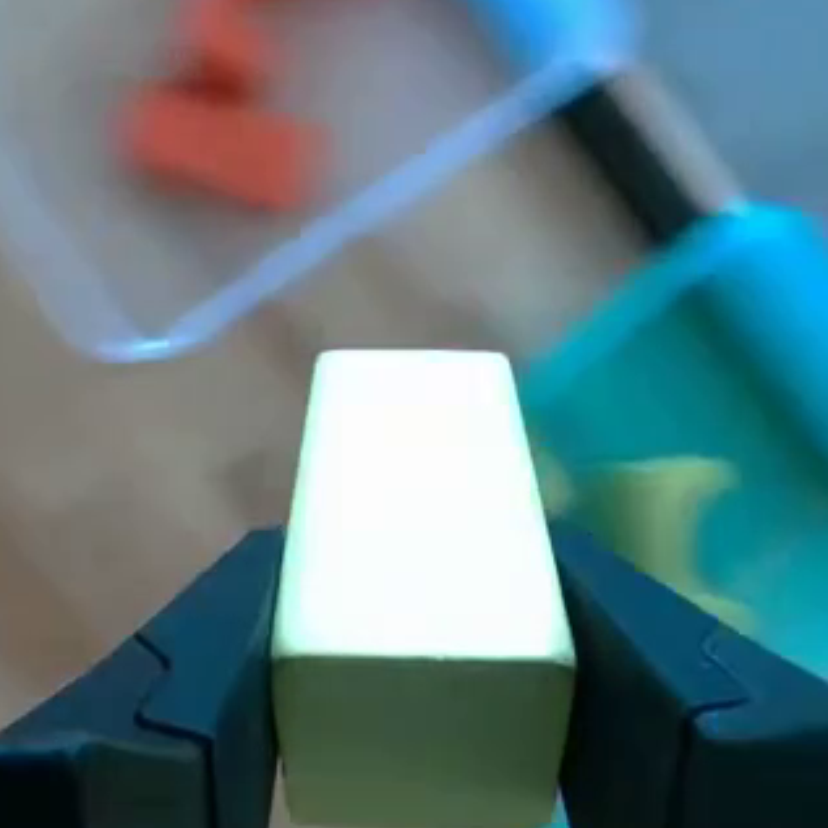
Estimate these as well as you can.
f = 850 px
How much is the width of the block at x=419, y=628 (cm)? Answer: 2.8 centimeters, roughly.
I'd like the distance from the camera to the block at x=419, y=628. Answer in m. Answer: The depth is 0.082 meters.
